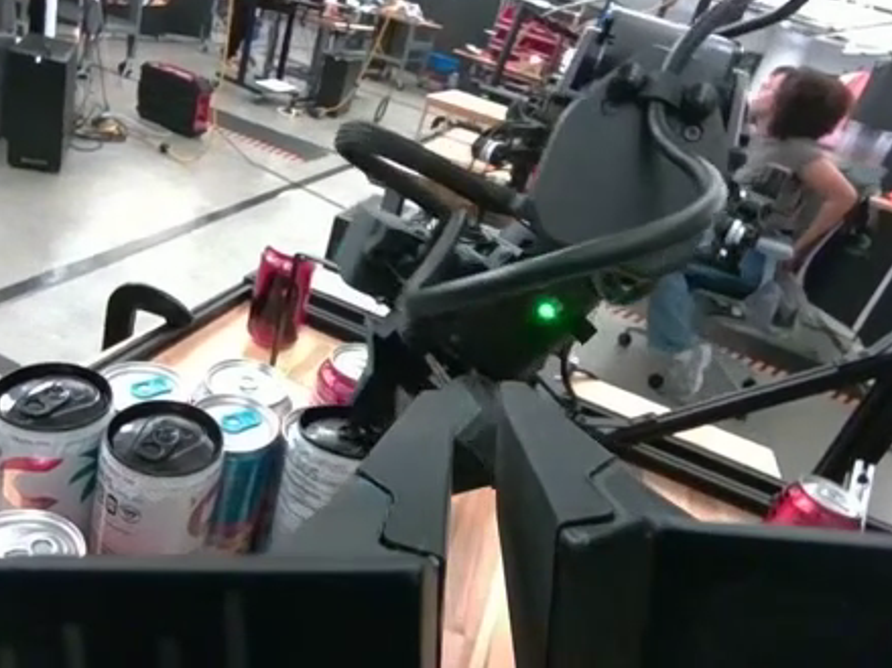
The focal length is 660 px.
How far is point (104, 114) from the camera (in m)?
4.019
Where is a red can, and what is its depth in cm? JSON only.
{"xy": [817, 504], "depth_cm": 57.0}
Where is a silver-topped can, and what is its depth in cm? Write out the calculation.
Position in the image: (238, 376)
Edge pixels: (205, 377), (289, 391)
Apparent size = sqrt((289 - 205)^2 + (391 - 377)^2) = 85 px
Real size ≈ 5.4 cm
Depth = focal length * real size / apparent size = 660 * 5.4 / 85 = 41.9 cm
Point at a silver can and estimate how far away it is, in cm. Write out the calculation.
Position in the image: (163, 443)
Edge pixels: (100, 472), (217, 488)
Apparent size = sqrt((217 - 100)^2 + (488 - 472)^2) = 118 px
Real size ≈ 5.3 cm
Depth = focal length * real size / apparent size = 660 * 5.3 / 118 = 29.6 cm
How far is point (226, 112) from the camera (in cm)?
509.8
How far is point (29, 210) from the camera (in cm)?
289.0
